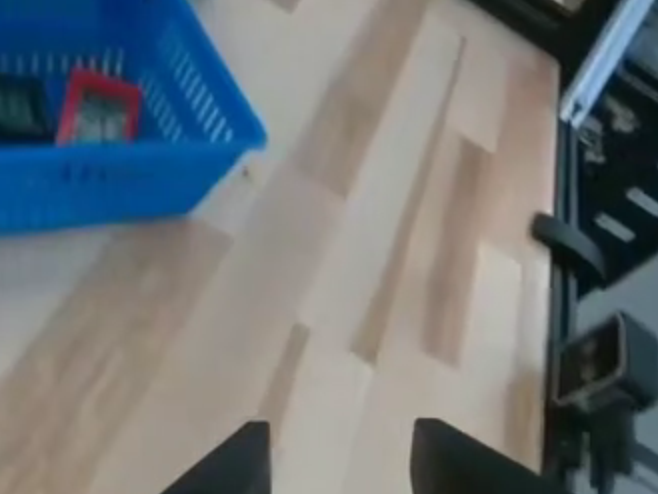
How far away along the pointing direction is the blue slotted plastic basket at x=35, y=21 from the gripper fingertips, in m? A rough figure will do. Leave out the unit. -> 0.23
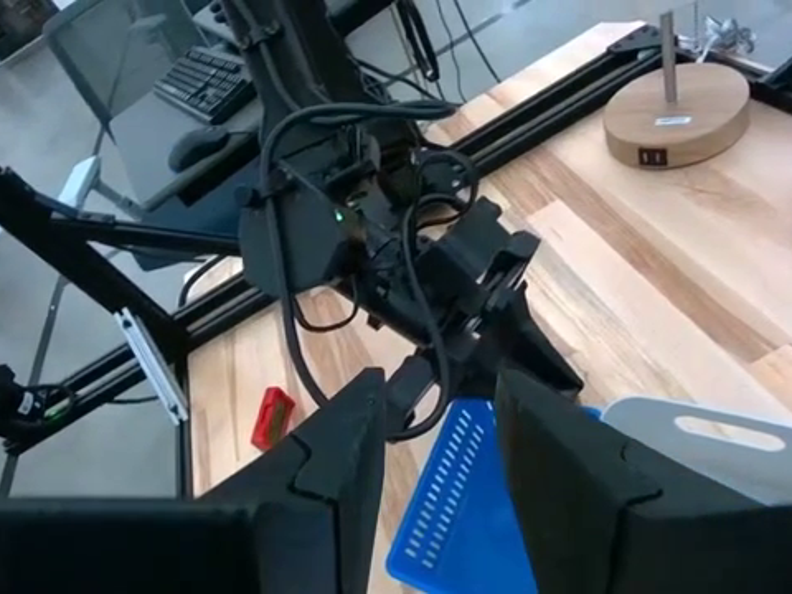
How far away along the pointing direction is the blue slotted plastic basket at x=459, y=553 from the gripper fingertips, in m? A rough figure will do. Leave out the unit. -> 0.22
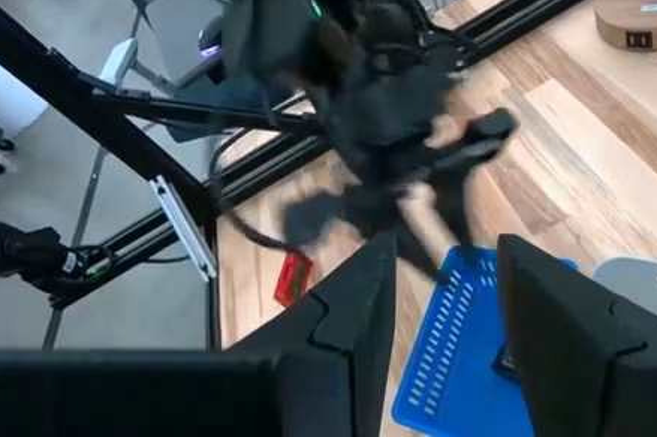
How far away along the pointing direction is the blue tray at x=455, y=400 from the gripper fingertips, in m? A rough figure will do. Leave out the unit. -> 0.22
